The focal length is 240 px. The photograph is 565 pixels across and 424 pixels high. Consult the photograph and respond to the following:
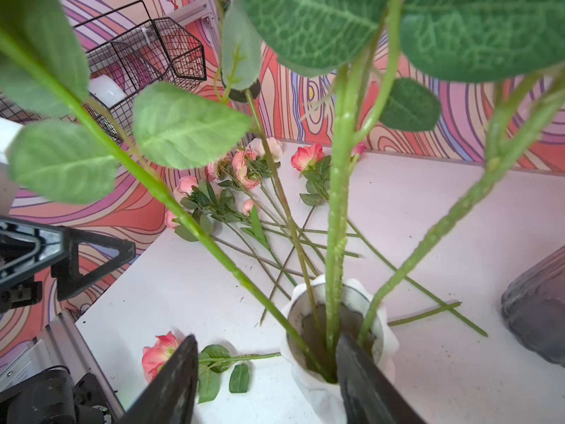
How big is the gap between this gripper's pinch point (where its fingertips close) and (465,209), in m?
0.097

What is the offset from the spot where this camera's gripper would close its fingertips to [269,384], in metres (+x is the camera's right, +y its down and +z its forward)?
(-0.011, 0.188, 0.255)

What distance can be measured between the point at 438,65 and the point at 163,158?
0.089 meters

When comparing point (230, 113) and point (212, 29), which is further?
point (212, 29)

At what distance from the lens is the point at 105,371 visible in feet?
1.346

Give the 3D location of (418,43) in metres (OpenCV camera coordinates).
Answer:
(0.037, -0.043, 0.068)

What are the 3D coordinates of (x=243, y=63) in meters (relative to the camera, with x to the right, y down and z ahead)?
(-0.022, -0.076, 0.129)

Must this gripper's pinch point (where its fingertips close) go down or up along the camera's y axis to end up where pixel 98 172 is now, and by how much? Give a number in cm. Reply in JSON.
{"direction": "up", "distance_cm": 6.6}

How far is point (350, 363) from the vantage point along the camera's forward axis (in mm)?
80

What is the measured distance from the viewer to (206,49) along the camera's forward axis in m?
0.671

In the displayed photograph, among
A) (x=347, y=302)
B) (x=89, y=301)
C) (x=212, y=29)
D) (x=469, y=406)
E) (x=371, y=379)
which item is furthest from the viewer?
(x=212, y=29)

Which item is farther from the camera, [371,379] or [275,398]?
[275,398]

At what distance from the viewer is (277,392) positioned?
1.118 ft

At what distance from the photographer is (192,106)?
79 mm

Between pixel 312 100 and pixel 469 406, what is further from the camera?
pixel 312 100

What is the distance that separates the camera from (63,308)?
52.6cm

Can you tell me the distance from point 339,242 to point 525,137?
0.229 ft

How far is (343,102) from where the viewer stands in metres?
0.083

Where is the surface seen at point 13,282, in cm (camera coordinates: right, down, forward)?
(-15.7, 3.8, 12.4)

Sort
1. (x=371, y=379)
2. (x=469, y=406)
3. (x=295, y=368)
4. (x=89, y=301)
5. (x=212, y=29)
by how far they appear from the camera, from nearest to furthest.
(x=371, y=379) → (x=295, y=368) → (x=469, y=406) → (x=89, y=301) → (x=212, y=29)

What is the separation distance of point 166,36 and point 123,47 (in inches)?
4.34

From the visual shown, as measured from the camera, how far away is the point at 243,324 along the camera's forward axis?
0.415m

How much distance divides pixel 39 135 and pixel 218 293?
1.392 feet

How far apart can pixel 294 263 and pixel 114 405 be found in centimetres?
37.5

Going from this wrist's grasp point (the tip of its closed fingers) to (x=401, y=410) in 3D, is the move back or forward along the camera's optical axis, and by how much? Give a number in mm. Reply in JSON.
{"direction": "back", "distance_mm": 32}

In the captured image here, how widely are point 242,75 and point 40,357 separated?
2.246 feet

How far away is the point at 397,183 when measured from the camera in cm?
55.2
